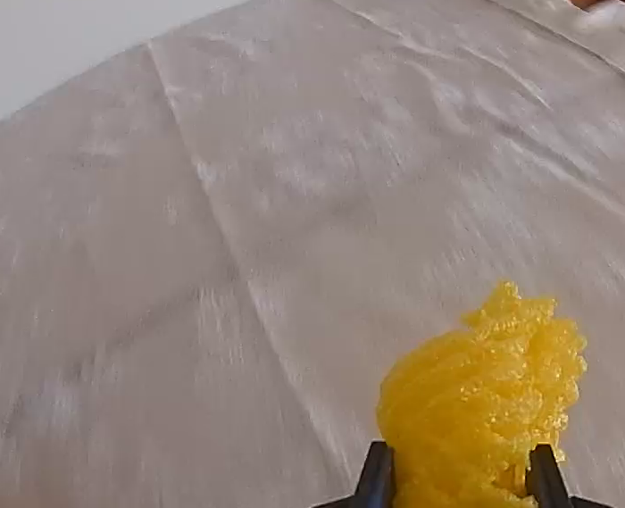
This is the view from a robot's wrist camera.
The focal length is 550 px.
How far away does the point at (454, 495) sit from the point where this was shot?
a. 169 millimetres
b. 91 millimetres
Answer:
b
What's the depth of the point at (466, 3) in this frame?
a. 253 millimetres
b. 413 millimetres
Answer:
b
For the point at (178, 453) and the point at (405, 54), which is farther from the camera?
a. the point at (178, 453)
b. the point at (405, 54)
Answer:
b
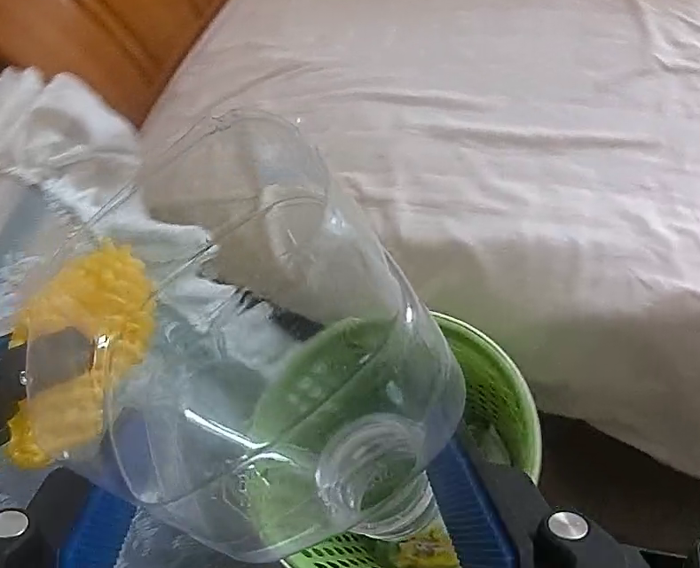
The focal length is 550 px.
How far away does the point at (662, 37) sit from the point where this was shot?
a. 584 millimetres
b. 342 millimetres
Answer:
a
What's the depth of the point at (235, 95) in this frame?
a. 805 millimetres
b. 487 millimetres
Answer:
a
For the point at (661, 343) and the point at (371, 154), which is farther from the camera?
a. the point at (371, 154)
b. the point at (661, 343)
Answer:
a
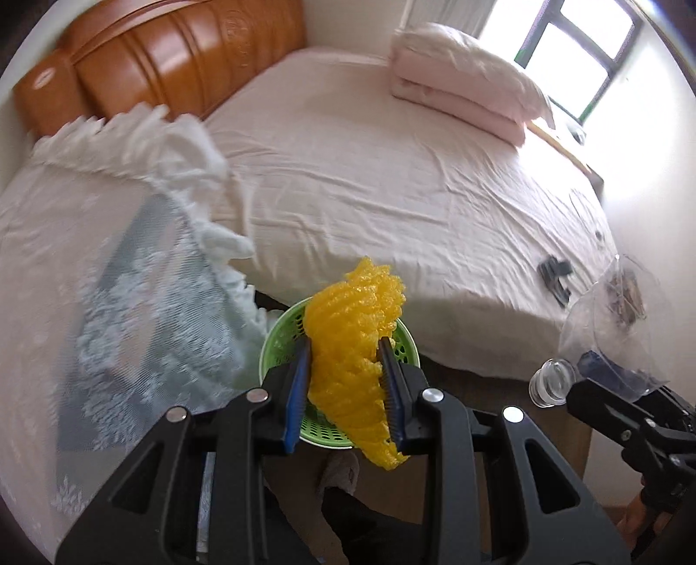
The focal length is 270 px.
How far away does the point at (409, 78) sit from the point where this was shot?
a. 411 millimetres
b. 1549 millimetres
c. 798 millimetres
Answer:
c
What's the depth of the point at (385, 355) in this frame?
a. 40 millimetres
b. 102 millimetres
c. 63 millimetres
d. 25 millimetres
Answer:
b
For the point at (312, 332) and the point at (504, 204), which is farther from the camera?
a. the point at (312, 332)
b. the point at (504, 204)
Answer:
b
